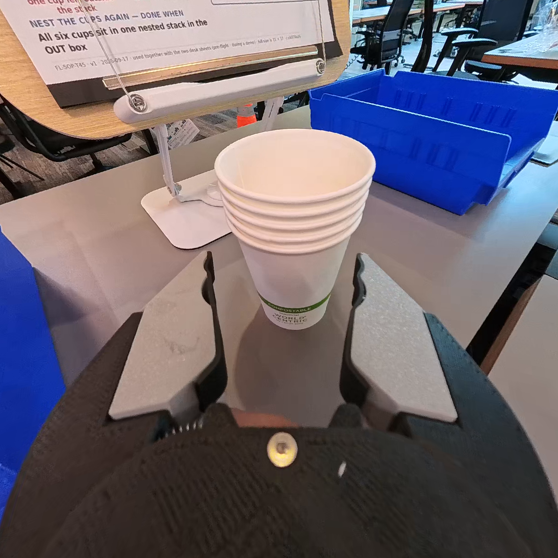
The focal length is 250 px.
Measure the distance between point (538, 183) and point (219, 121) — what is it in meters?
3.217

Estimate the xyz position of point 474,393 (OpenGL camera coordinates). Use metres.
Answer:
(0.050, -0.029, -0.063)

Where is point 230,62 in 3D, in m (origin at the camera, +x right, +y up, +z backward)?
(-0.044, 0.198, -0.227)

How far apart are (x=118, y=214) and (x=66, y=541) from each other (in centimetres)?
40.1

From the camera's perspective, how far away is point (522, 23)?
1.917 metres

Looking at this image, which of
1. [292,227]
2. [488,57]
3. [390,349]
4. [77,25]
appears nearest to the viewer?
[390,349]

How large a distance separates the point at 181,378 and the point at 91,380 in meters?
0.024

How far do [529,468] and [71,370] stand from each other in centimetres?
27.9

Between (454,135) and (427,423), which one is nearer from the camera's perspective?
(427,423)

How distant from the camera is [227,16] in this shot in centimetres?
21.7

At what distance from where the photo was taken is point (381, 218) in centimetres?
32.9

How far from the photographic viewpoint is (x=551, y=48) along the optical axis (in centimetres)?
115.8

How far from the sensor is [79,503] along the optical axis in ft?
0.156

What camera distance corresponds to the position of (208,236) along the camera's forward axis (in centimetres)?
31.6

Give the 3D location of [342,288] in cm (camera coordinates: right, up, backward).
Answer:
(6.5, -0.9, -25.6)

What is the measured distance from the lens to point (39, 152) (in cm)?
137.3

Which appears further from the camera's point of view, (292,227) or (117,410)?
(292,227)

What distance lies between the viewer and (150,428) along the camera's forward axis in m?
0.058

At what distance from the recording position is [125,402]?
63 millimetres

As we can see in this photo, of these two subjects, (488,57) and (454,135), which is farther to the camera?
(488,57)

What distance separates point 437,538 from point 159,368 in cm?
6.8

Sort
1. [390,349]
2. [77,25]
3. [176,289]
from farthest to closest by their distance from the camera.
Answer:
[77,25] > [176,289] > [390,349]

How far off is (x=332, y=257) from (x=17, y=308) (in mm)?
238
